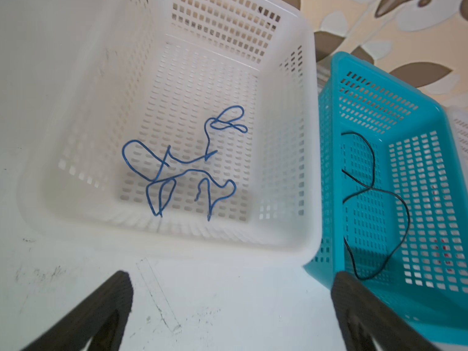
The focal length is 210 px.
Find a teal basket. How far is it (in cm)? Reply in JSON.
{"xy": [433, 282], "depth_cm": 31.8}
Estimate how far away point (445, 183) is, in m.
0.345
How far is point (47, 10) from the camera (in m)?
0.302
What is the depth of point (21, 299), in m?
0.204
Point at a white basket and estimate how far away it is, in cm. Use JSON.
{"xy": [191, 48], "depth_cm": 36.4}
